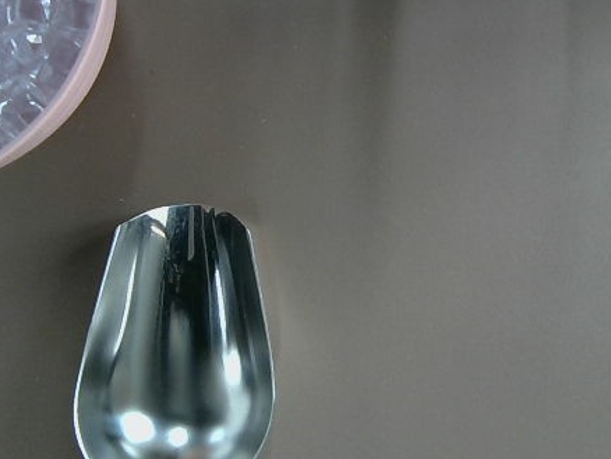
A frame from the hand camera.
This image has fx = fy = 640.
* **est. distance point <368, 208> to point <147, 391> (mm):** 149
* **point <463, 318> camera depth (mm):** 359
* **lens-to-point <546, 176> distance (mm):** 357
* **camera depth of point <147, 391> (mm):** 332
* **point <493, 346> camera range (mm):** 360
